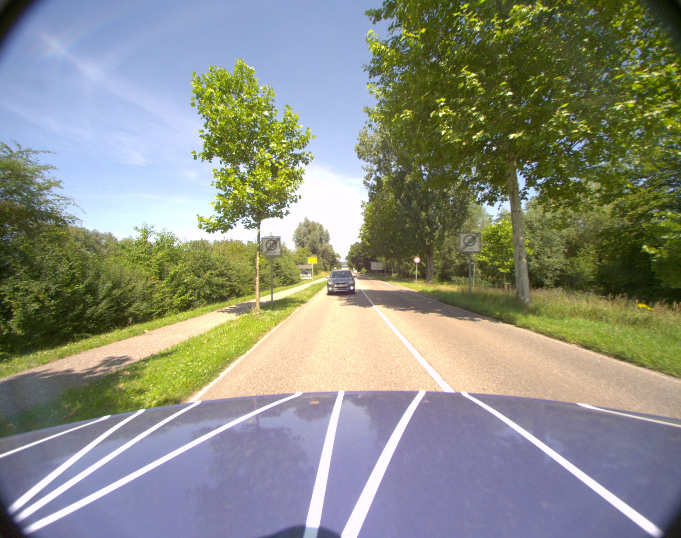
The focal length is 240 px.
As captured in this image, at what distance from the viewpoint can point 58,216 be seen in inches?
281

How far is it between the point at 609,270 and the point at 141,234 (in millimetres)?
31789

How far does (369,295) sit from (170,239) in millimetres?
11559

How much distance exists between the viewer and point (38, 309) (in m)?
5.73

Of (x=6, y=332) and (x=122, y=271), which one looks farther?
(x=122, y=271)

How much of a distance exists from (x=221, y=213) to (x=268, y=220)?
82.6 inches

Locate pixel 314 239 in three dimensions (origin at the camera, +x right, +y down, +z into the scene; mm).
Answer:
(-8950, -10354, 77109)

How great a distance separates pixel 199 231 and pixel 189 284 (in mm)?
5223

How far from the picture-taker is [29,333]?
548 centimetres

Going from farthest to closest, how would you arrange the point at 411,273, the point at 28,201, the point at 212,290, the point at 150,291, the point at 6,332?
1. the point at 411,273
2. the point at 212,290
3. the point at 150,291
4. the point at 28,201
5. the point at 6,332

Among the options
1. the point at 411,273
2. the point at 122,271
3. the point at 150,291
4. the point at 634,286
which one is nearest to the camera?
the point at 122,271

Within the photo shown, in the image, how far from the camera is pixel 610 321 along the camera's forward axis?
5.98 meters

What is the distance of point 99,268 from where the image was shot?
7.73 metres

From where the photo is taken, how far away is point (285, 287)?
25577mm

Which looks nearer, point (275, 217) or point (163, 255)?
point (275, 217)

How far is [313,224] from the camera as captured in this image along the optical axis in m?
79.8

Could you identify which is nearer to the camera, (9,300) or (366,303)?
(9,300)

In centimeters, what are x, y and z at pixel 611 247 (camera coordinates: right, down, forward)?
(1792, -161, 1591)

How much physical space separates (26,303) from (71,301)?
104 centimetres

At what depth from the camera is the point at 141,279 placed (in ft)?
32.3

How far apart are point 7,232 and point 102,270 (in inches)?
91.4

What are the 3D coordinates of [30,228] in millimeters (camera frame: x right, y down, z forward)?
(-8979, -1242, 6894)

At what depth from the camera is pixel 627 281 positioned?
16.4 meters
